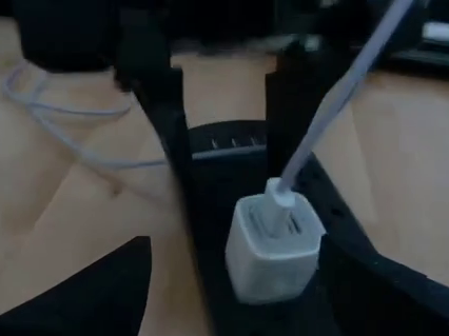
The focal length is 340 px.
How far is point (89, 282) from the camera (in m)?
0.072
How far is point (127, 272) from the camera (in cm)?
8.0
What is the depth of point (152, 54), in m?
0.143
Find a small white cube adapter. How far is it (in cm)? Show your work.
Location: (276, 233)
Edge pixels: (261, 303), (286, 191)
Span in the image = √((286 - 261)² + (303 - 191)²) = 115 px
Physical span ≈ 5.3 cm
Depth = focal length · physical span / span in the image = 340 · 5.3 / 115 = 15.7 cm
